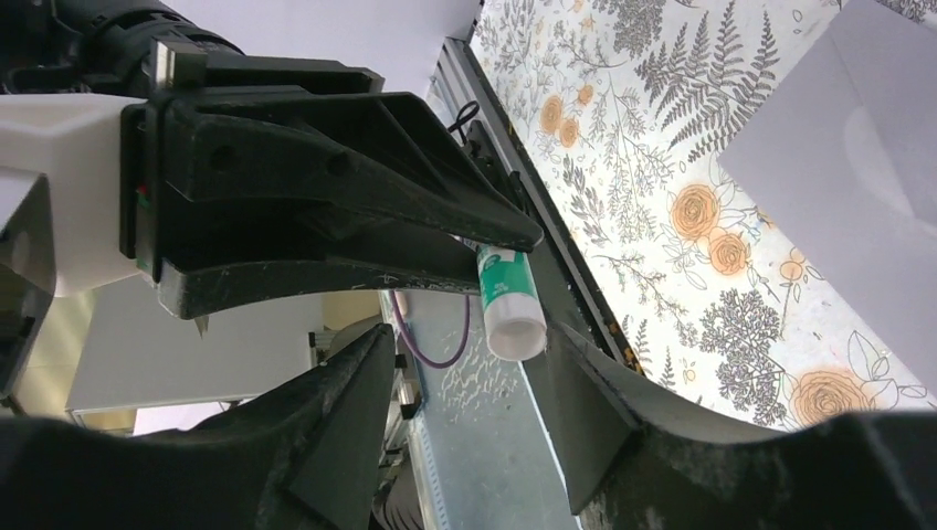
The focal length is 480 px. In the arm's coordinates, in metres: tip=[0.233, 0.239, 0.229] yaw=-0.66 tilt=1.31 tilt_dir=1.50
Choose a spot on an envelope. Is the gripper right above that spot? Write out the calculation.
Envelope: pixel (831, 155)
Where the gripper would land: (491, 328)
Error right in the picture ≈ -0.010 m (measured in the arm's xy plane; from this camera angle, the point appears right of the landing spot)
Error up in the picture ≈ 0.087 m
Picture right, in the arm's axes = (cos(yaw), sin(yaw)) = (cos(-0.66), sin(-0.66)) = (0.790, -0.613)
Picture up, in the arm's axes = (-sin(yaw), cos(yaw)) = (0.613, 0.790)
Move = error right × picture right + error up × picture up = -0.010 × (0.790, -0.613) + 0.087 × (0.613, 0.790) = (0.045, 0.075) m
New position = tip + move = (0.233, 0.239) + (0.045, 0.075) = (0.278, 0.314) m
Length of the move = √(0.045² + 0.075²) = 0.087 m
Lined up (within 0.02 m)? 0.087 ≥ 0.02, so no
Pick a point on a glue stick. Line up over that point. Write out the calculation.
Glue stick: pixel (515, 325)
Where the gripper would land: (491, 328)
Error right in the picture ≈ 0.007 m
Error up in the picture ≈ 0.001 m
Picture right, in the arm's axes = (cos(yaw), sin(yaw)) = (cos(-0.66), sin(-0.66)) = (0.790, -0.613)
Picture up, in the arm's axes = (-sin(yaw), cos(yaw)) = (0.613, 0.790)
Move = error right × picture right + error up × picture up = 0.007 × (0.790, -0.613) + 0.001 × (0.613, 0.790) = (0.006, -0.004) m
New position = tip + move = (0.233, 0.239) + (0.006, -0.004) = (0.239, 0.235) m
Length of the move = √(0.006² + (-0.004)²) = 0.007 m
Lined up before moving (within 0.02 m)? 0.007 < 0.02, so yes
